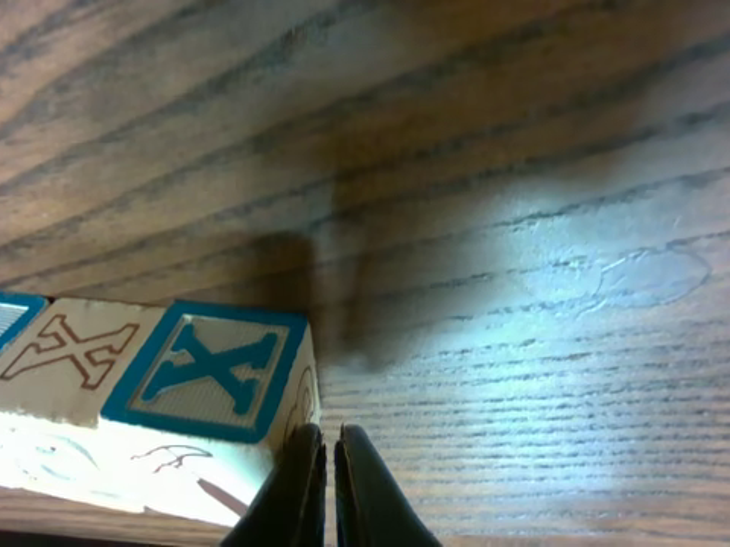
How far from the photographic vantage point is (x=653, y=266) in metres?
0.079

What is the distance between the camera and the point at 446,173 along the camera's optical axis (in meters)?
0.074

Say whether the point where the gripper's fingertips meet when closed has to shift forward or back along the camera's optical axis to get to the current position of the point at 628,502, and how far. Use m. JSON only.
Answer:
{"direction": "forward", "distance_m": 0.024}

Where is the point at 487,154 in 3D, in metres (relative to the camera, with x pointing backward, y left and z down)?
(-0.071, -0.017, -0.017)

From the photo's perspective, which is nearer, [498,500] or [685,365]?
[685,365]

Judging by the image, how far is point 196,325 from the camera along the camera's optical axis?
95 millimetres

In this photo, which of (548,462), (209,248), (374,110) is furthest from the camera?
(548,462)

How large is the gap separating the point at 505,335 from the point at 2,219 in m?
0.101

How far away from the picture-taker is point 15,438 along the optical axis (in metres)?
0.088

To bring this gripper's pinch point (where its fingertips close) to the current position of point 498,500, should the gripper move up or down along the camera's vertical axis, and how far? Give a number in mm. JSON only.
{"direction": "down", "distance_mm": 23}

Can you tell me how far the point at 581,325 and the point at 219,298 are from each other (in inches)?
2.65

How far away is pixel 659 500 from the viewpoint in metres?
0.116

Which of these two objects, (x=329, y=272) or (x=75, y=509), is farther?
(x=75, y=509)

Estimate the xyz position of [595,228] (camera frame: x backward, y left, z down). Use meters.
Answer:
(-0.076, -0.034, -0.007)

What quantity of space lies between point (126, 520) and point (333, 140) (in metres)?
0.179

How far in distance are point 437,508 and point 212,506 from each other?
2.65 inches

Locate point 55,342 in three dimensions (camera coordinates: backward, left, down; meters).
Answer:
(-0.095, 0.063, 0.014)

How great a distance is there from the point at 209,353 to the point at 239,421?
0.055 feet

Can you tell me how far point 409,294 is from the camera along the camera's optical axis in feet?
0.293

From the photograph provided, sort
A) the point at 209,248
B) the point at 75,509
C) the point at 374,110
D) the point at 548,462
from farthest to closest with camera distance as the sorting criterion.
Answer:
the point at 75,509 → the point at 548,462 → the point at 209,248 → the point at 374,110

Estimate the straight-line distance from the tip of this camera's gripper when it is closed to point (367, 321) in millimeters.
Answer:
26

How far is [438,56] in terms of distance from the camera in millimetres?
64

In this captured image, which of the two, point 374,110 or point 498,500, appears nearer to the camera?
point 374,110

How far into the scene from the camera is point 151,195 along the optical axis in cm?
8.4

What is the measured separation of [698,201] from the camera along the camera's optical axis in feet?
0.233

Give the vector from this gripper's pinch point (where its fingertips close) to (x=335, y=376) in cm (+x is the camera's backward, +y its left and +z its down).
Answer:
(-1.3, -0.1, -1.2)

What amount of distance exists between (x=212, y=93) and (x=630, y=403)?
0.094 m
